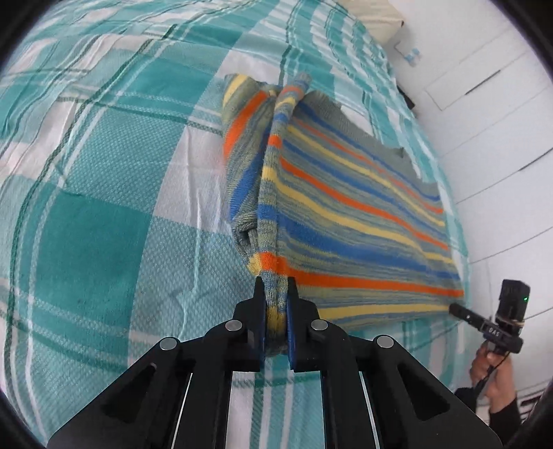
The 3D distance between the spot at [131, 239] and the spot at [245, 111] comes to 12.7 cm.
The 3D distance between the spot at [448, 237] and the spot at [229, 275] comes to 45.4 cm.
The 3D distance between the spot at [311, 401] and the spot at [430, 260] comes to 26.4 cm.
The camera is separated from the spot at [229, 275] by 12.1 cm.
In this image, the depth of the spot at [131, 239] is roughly 10.2 cm.
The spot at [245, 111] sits 15.3 cm from the camera.
